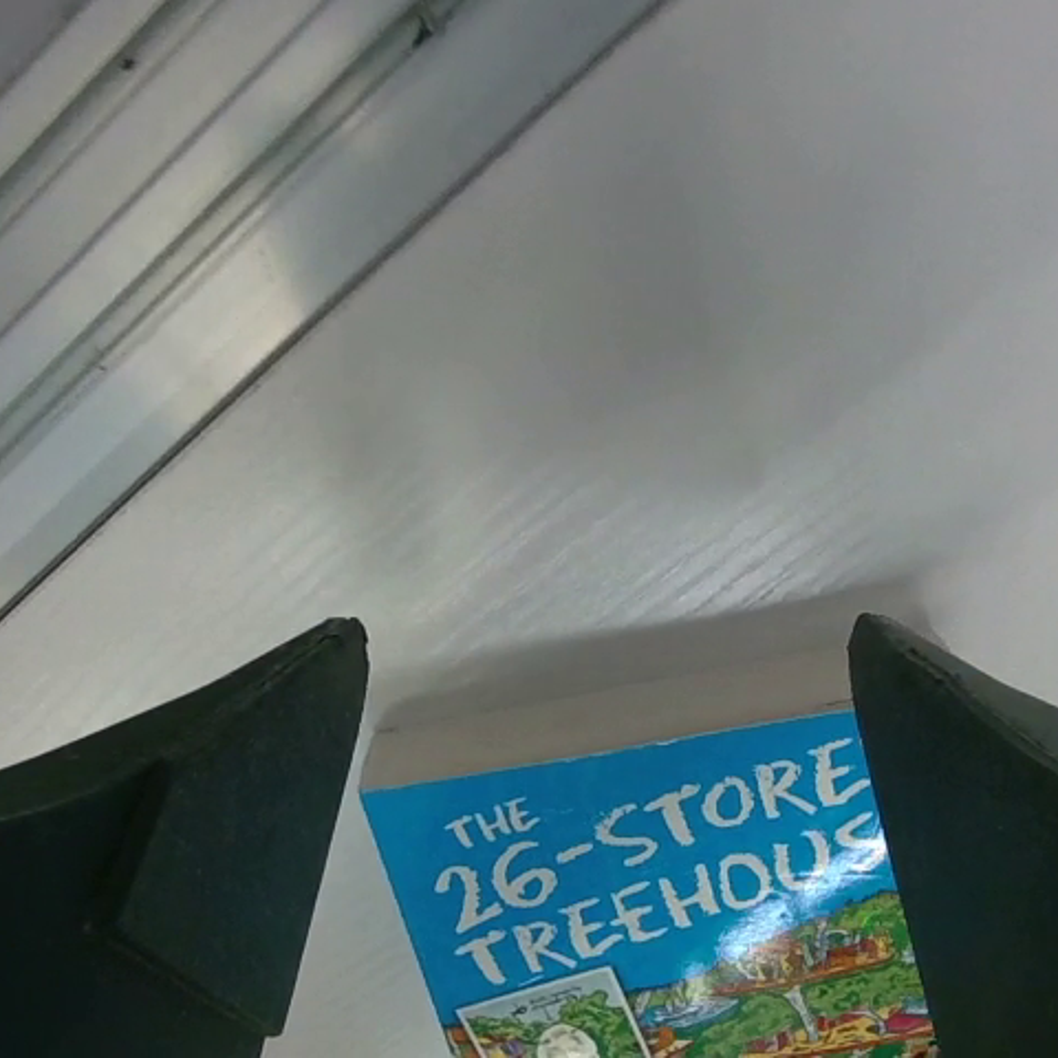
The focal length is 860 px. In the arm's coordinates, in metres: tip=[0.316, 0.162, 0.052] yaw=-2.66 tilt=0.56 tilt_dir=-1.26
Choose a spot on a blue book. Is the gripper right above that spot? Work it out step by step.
Blue book: at (684, 898)
Spot straight below the gripper: (589, 567)
Error right in the image: about 0.018 m
Error up in the image: about -0.073 m
Image right, in the arm's axes = (cos(yaw), sin(yaw)) = (cos(-2.66), sin(-2.66)) = (-0.886, -0.463)
Image up, in the arm's axes = (-sin(yaw), cos(yaw)) = (0.463, -0.886)
Move = error right * image right + error up * image up = 0.018 * (-0.886, -0.463) + (-0.073) * (0.463, -0.886) = (-0.050, 0.056) m
New position = tip + move = (0.316, 0.162) + (-0.050, 0.056) = (0.266, 0.218) m
Distance to move = sqrt((-0.050)^2 + 0.056^2) = 0.075 m
Lined up (within 0.02 m)? 0.075 >= 0.02, so no
